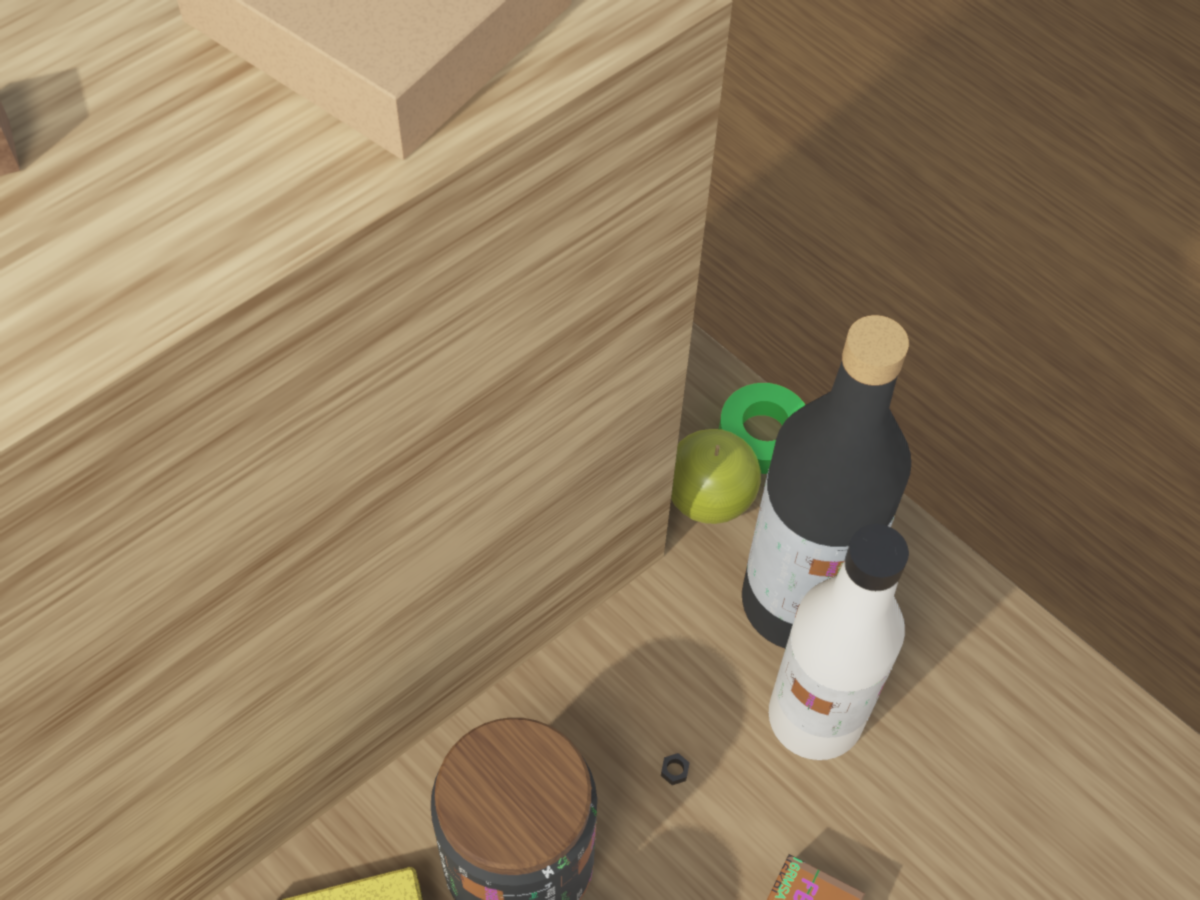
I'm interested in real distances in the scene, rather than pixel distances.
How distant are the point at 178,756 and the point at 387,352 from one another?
26.0cm

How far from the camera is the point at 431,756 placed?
0.998 metres

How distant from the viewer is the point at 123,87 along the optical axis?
609mm

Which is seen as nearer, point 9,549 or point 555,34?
point 9,549

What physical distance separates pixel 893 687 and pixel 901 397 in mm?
1130

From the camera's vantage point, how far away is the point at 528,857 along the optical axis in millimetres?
835

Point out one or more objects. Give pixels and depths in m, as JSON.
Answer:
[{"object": "bottle", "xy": [841, 649], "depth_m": 0.871}]

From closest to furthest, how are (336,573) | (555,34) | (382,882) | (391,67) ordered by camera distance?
1. (391,67)
2. (555,34)
3. (336,573)
4. (382,882)

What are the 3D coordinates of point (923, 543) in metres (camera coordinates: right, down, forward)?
(0.215, 0.062, 1.078)

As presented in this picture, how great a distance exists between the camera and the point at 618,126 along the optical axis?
0.646m

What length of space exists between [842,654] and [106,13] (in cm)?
49.1

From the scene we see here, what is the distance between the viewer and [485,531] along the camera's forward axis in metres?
0.842

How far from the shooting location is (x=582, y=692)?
3.348 feet

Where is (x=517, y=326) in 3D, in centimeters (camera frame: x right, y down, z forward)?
(-3.6, -5.4, 70.8)

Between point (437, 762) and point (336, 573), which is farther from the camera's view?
point (437, 762)

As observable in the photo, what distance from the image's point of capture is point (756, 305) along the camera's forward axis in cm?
218.4

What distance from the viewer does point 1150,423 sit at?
2.104 meters

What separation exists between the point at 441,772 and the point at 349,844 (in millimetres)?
146
